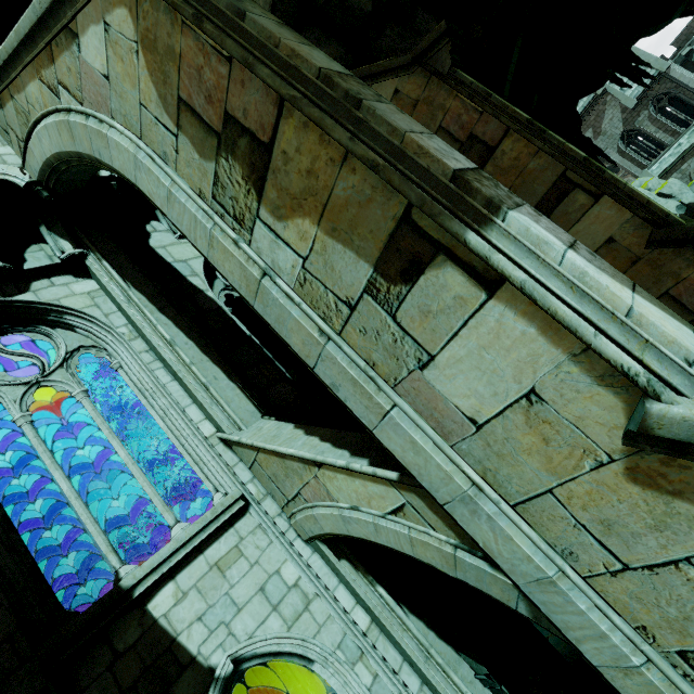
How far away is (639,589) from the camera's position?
240 centimetres

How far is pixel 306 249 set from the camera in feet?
10.1

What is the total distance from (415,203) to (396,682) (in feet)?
21.1

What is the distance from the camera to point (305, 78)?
2533 mm

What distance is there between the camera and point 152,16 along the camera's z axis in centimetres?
312

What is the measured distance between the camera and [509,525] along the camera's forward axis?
2826 mm

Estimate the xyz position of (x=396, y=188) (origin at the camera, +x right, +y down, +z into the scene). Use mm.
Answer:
(322, -1035, 2262)

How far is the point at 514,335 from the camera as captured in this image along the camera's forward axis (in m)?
2.24

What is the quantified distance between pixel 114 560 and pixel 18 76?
7.45 m

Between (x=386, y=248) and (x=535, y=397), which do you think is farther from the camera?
(x=386, y=248)

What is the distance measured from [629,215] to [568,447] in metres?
5.87

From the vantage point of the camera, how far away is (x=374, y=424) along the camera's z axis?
3.32 meters

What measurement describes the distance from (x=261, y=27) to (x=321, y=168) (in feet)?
3.77

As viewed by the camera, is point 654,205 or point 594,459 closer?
point 594,459

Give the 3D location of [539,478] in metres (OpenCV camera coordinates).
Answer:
(1.41, 0.97, 2.54)

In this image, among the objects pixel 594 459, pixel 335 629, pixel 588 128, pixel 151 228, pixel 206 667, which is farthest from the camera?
pixel 588 128

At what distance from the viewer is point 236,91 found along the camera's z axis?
2.86 meters

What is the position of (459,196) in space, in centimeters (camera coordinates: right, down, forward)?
(71, -95, 220)

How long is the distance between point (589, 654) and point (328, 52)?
36.4 ft

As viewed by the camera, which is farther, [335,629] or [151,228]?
[151,228]

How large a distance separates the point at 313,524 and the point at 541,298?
15.2ft

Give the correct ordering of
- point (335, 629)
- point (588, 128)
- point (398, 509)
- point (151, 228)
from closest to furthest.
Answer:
point (398, 509) < point (335, 629) < point (151, 228) < point (588, 128)

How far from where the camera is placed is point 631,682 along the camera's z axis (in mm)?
2656
